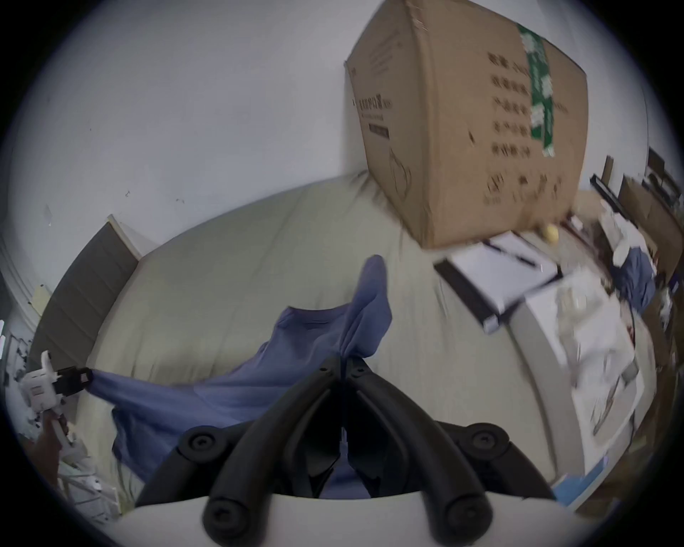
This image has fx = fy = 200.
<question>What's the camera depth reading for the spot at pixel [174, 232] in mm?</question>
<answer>The camera is 885 millimeters from the spot at pixel [174, 232].</answer>
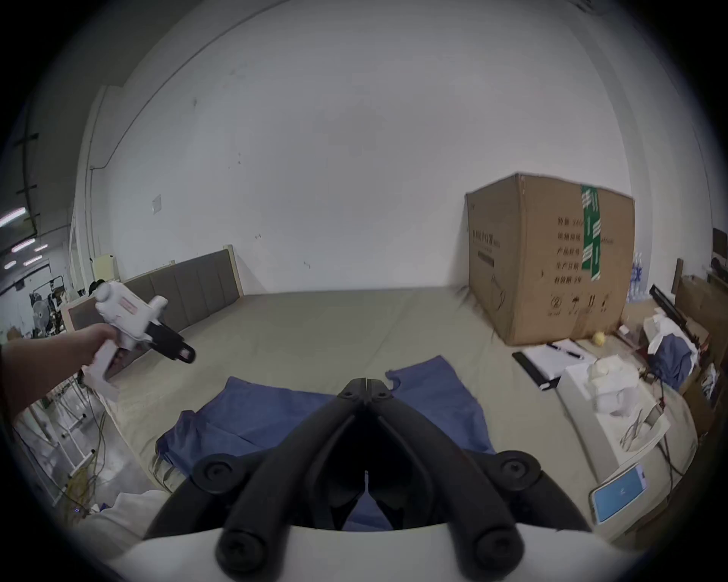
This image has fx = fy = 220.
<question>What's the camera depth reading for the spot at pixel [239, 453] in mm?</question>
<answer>The camera is 292 millimeters from the spot at pixel [239, 453].</answer>
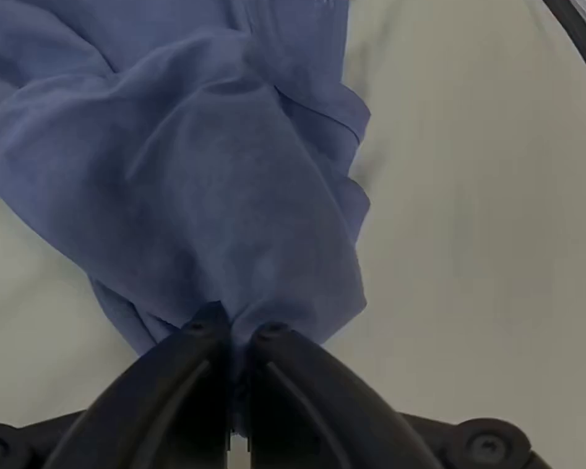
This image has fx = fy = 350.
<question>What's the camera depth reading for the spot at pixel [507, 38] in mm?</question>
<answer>The camera is 186 millimeters from the spot at pixel [507, 38].</answer>
